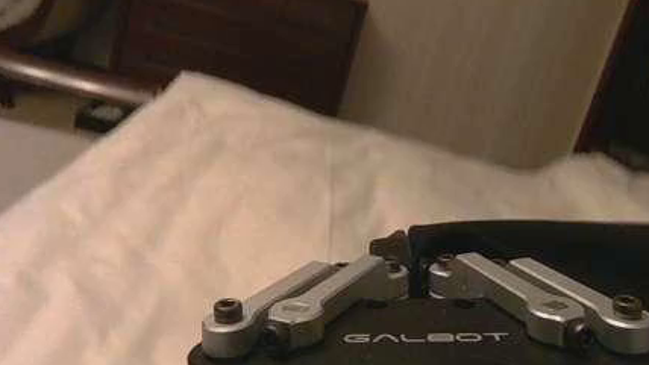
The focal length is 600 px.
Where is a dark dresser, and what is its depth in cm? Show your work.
Pixel: (226, 15)
Opposite edges: (121, 2), (353, 47)
Span in the image = sqrt((353 - 121)^2 + (47 - 2)^2) = 236 px
True span ≈ 109.8 cm
Depth = focal length * true span / span in the image = 600 * 109.8 / 236 = 279.2 cm
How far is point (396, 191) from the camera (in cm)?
115.7
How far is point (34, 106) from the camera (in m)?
2.668
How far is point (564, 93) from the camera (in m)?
3.597
